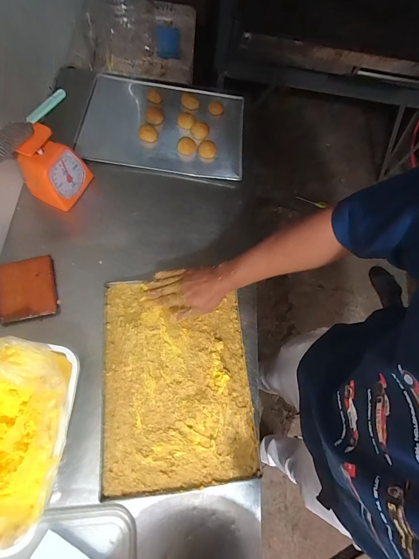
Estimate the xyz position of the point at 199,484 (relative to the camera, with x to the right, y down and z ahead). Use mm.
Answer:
(-19, 380, 513)

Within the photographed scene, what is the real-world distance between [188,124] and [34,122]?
40.1 cm

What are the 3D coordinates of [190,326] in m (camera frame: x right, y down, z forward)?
(-0.042, 0.102, 0.608)

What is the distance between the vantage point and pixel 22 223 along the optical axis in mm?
675

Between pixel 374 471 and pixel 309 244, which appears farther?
pixel 309 244

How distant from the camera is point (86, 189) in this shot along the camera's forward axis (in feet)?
2.379

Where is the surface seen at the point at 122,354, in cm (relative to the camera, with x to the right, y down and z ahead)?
(-18.2, 15.7, 57.9)

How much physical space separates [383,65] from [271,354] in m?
1.222

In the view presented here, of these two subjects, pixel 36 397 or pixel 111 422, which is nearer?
pixel 36 397

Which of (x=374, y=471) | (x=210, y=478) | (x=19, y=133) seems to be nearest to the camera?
(x=374, y=471)

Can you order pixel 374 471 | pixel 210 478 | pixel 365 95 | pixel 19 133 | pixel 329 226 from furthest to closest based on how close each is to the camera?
pixel 365 95
pixel 19 133
pixel 210 478
pixel 329 226
pixel 374 471

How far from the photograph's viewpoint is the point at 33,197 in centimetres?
69.7

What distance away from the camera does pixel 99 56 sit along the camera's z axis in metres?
1.020

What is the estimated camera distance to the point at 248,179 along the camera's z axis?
1751mm

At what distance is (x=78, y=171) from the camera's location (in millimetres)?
687

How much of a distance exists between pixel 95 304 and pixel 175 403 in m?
0.289

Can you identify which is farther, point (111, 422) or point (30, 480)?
point (111, 422)

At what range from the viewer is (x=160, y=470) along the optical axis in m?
0.517

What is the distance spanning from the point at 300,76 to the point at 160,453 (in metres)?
1.573

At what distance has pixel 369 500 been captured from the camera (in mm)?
265

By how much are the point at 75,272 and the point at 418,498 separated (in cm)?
67.7

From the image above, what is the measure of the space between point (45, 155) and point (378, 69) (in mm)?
1049

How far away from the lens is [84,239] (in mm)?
690
